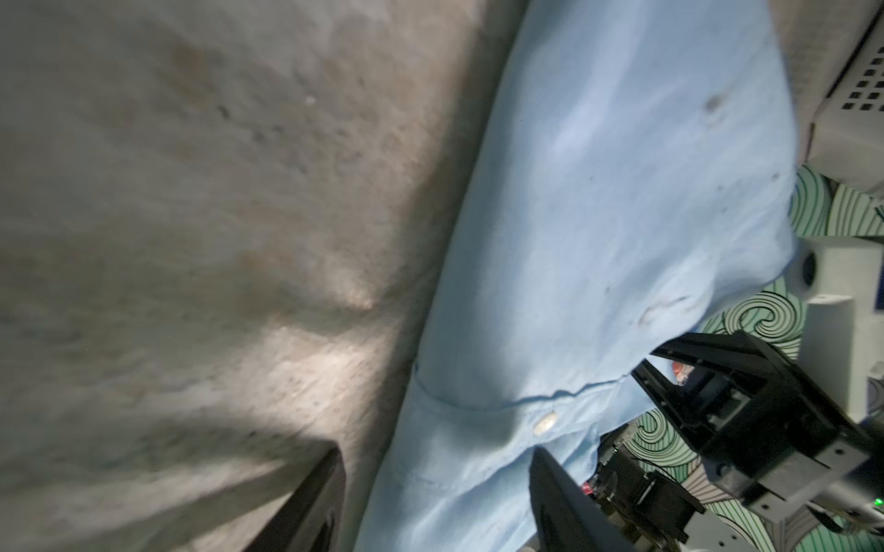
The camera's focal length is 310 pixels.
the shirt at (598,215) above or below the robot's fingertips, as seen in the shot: above
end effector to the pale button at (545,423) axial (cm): 1.4
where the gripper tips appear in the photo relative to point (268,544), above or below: above
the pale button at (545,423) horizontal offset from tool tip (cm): right: 4.0
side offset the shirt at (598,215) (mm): right: 37
